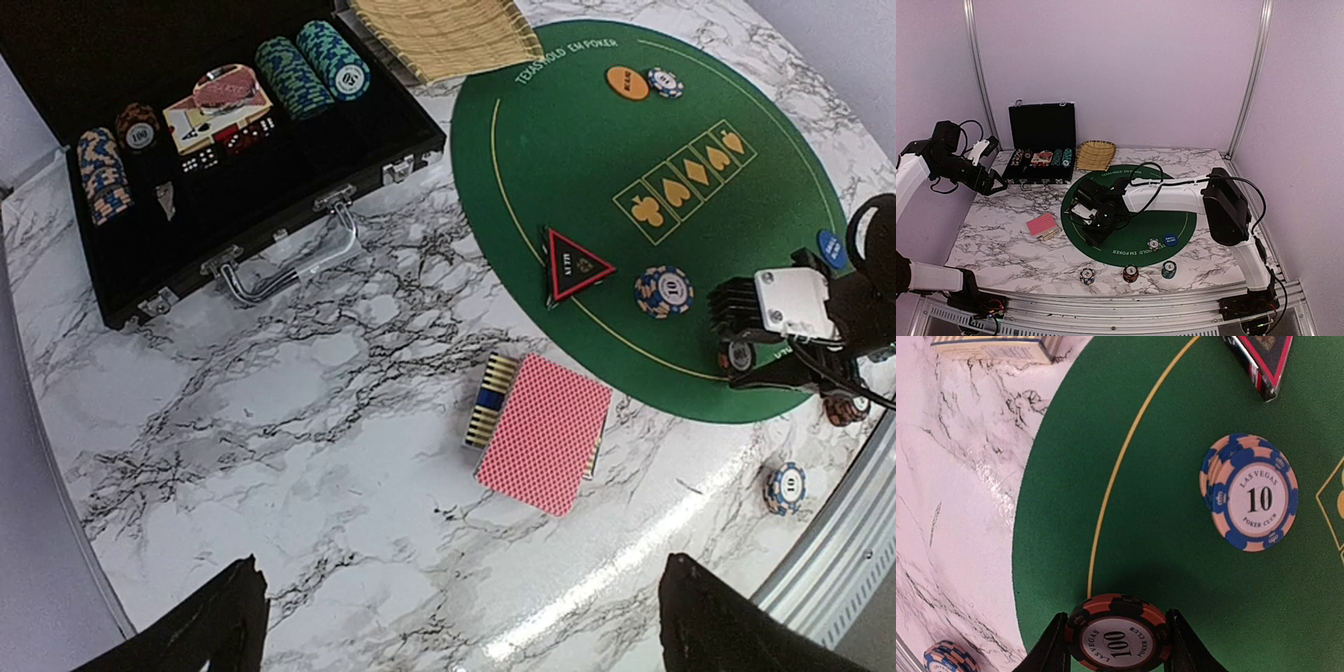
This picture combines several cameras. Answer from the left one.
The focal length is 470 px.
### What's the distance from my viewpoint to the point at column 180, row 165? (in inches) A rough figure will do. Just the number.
13

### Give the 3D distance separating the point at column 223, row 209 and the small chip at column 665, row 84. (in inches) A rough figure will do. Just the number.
18

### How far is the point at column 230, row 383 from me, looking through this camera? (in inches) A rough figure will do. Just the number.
12

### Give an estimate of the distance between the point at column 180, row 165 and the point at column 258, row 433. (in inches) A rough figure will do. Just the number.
9

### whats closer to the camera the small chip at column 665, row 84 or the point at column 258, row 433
point at column 258, row 433

